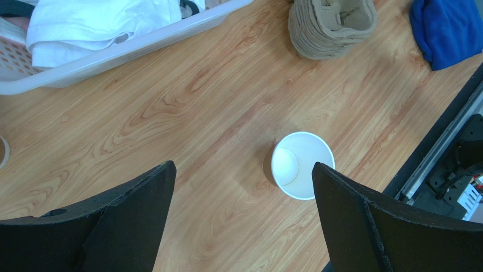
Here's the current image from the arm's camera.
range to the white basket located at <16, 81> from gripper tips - 27 cm
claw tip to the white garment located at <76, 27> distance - 28 cm
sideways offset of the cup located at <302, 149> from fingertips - Right by 9 cm
